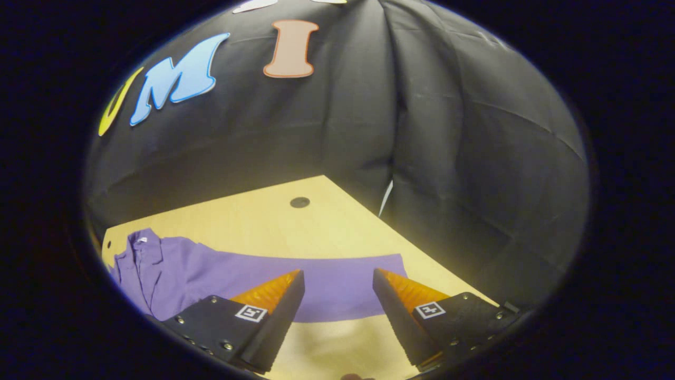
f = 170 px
> What's the distance from my viewpoint to the wooden table at <253, 216>?
[A] 36.1 cm
[B] 25.1 cm
A
> What's the distance from my viewpoint to the surface at <397, 145>?
[A] 119.1 cm
[B] 63.8 cm
B
> What's the distance from my viewpoint to the surface at <346, 288>?
[A] 35.2 cm
[B] 60.7 cm
[C] 20.4 cm
C
> What's the distance from my viewpoint to the surface at <282, 249>?
[A] 117.8 cm
[B] 44.6 cm
[C] 72.5 cm
[D] 27.5 cm
D
